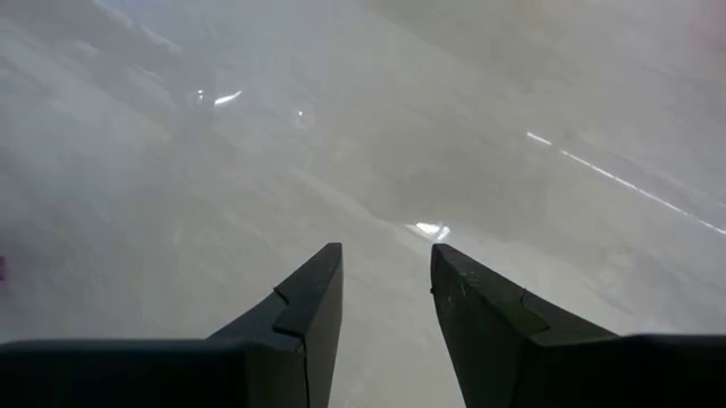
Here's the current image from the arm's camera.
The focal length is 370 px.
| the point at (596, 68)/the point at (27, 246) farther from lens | the point at (27, 246) |
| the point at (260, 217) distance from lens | 10.9 inches |
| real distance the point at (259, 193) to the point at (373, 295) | 4.4 inches |
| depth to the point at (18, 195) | 13.4 inches |
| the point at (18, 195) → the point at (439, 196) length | 15.1 inches |
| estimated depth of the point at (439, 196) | 9.5 inches |
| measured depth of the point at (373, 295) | 10.2 inches |
